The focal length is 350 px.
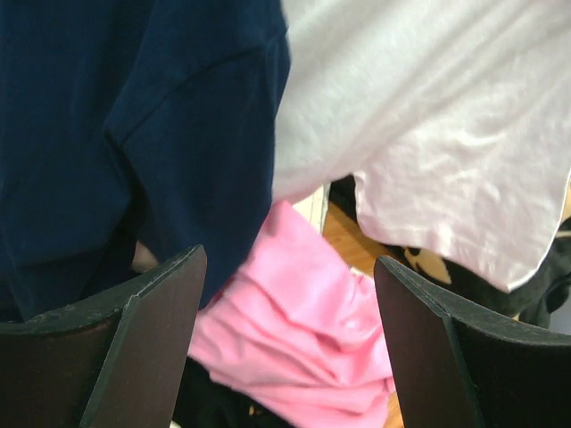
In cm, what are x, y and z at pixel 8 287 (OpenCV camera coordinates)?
(-21.0, 5.2, 25.6)

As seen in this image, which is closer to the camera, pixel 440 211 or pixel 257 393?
pixel 257 393

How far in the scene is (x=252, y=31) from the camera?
18.3 cm

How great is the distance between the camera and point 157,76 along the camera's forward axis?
0.183 meters

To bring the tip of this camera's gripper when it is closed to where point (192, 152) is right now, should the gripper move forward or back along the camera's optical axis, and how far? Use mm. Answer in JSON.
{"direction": "forward", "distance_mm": 56}

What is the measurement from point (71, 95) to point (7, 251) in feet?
0.390

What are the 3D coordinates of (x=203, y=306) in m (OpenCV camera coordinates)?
(-0.067, 0.069, 0.269)

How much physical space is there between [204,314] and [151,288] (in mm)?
191

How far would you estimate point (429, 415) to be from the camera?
0.089 meters

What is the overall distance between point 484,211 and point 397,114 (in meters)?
0.121

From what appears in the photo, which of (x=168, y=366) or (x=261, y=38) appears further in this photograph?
(x=261, y=38)

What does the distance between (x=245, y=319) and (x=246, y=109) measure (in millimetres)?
153

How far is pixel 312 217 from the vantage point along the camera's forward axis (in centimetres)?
67.3

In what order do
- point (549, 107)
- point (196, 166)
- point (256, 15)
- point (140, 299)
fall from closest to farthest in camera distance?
point (140, 299), point (256, 15), point (196, 166), point (549, 107)

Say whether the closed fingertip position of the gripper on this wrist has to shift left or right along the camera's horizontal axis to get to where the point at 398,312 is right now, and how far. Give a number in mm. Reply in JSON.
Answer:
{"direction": "right", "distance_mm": 37}

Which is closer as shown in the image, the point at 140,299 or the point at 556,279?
the point at 140,299

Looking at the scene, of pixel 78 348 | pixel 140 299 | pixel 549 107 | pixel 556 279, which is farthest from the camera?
pixel 556 279

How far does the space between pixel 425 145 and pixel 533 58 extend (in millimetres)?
95

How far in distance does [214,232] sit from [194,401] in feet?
0.528

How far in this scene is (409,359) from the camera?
0.104 metres

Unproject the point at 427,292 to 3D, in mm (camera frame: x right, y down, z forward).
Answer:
(39, 21, 99)

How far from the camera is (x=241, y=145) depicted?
0.711 feet

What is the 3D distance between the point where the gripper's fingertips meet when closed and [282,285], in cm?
13.2

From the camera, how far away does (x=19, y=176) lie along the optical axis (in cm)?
21.3

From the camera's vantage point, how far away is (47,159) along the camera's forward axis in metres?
0.209

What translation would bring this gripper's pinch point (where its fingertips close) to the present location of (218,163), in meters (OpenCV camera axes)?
(-0.044, -0.052, 0.067)

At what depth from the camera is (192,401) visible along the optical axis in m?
0.297
